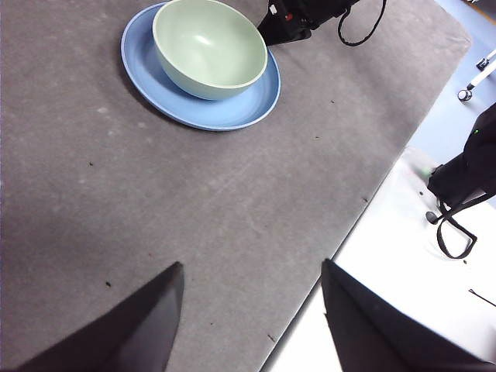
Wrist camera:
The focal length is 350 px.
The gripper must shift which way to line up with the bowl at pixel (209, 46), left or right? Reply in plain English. Hmm, left.
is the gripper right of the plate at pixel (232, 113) yes
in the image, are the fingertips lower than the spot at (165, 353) No.
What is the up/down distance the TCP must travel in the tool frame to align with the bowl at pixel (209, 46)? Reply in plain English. Target offset 3.2 inches up.
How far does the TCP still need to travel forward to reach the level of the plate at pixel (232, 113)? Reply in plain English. About 13.7 inches.
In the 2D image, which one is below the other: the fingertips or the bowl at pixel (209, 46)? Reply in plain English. The fingertips appear below the bowl at pixel (209, 46) in the 2D image.
